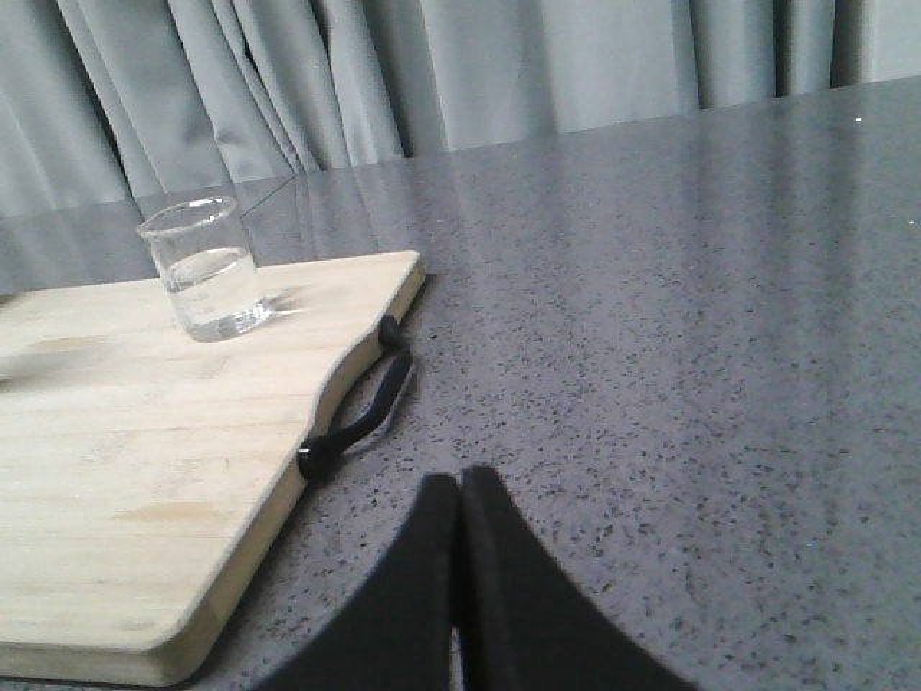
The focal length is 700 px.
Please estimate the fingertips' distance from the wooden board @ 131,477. 0.185 meters
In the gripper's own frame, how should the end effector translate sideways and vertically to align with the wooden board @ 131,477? 0.119 meters to the left; 0.068 meters down
